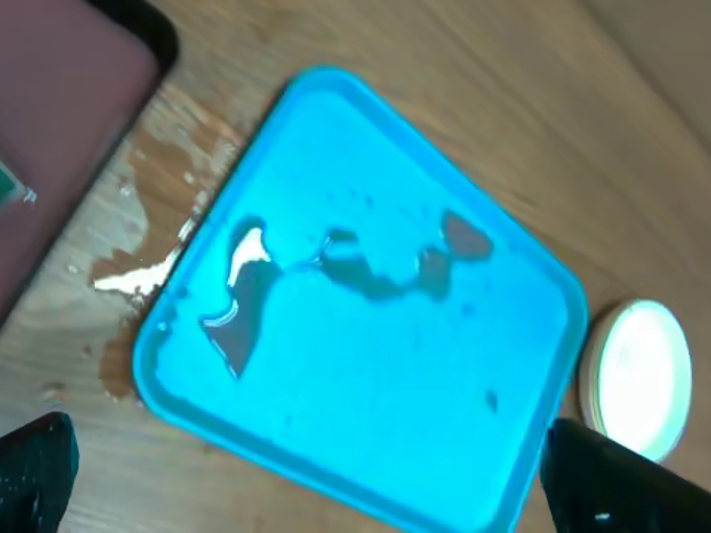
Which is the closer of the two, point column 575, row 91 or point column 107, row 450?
point column 107, row 450

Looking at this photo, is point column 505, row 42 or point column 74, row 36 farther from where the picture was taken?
point column 505, row 42

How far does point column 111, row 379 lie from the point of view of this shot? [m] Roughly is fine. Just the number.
0.31

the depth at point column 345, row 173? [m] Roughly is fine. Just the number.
0.41

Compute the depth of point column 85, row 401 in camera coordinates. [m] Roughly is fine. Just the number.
0.30

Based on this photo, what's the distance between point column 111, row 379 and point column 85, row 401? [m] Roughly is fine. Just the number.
0.02

